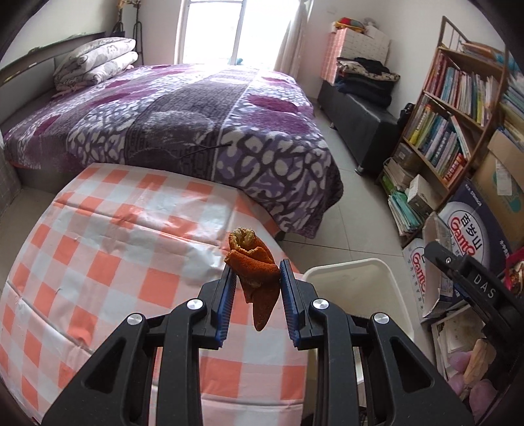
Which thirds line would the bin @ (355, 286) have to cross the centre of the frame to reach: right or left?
Left
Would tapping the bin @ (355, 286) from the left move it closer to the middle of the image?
No
